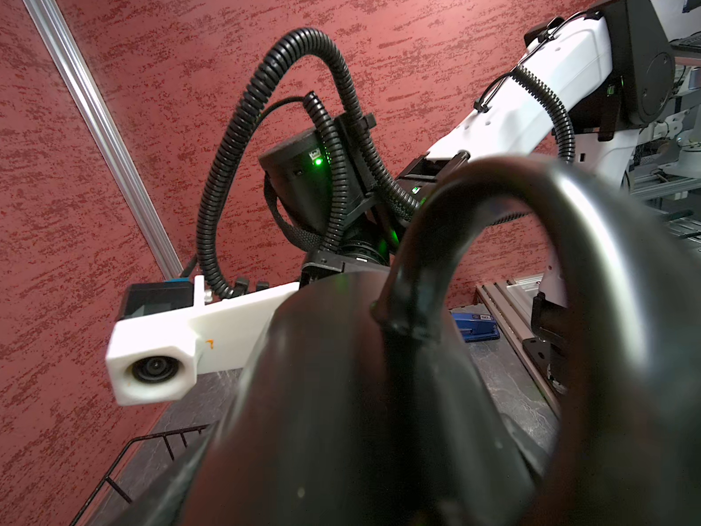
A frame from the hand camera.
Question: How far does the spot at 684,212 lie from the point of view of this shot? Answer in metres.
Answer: 0.795 m

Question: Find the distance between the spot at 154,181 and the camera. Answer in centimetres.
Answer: 69.1 cm

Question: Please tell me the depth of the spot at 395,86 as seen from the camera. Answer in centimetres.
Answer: 59.3 cm

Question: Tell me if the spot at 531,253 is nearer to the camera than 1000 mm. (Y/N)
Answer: Y

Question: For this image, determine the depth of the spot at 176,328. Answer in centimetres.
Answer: 13.4 cm

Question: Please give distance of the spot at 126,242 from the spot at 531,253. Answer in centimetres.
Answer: 91.5 cm

